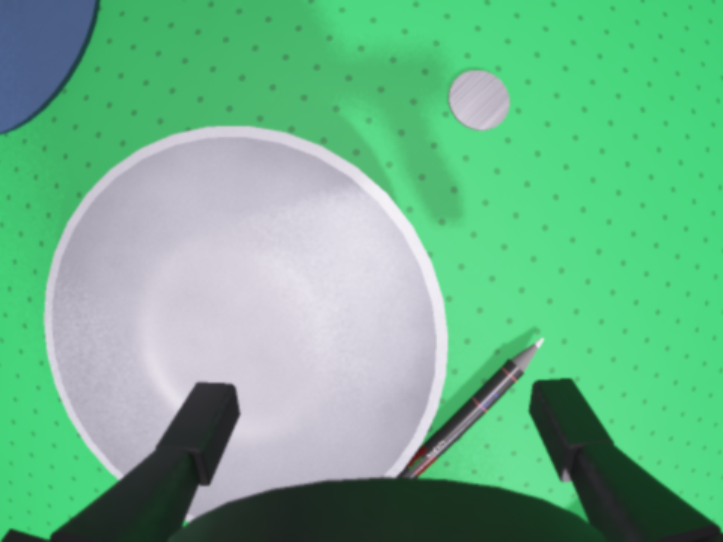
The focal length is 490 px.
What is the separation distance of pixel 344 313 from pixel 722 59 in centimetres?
18.3

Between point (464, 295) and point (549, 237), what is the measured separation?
0.035m

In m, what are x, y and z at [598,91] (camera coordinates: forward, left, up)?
(0.151, -0.084, 0.064)

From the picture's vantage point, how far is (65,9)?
0.144 metres

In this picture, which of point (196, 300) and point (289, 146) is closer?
point (289, 146)

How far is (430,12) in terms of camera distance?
14.9 centimetres

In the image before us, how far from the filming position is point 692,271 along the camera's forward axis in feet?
0.516

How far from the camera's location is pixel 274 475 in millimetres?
152

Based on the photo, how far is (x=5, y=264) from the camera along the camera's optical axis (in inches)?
6.19

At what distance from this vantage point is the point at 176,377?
0.515 feet

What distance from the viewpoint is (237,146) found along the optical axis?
0.131 meters

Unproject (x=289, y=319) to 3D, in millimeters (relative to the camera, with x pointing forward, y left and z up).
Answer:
(155, 23, -16)

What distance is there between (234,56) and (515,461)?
175 millimetres

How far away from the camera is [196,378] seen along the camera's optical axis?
0.157 m

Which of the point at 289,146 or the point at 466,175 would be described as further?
the point at 466,175

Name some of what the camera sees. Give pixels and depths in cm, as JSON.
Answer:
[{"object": "coin", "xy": [478, 100], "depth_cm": 15.0}, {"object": "coaster", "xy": [9, 59], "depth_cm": 14.5}, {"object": "bowl", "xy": [249, 309], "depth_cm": 15.5}, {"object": "pen", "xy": [469, 413], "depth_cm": 15.5}]

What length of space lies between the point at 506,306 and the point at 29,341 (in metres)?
0.180
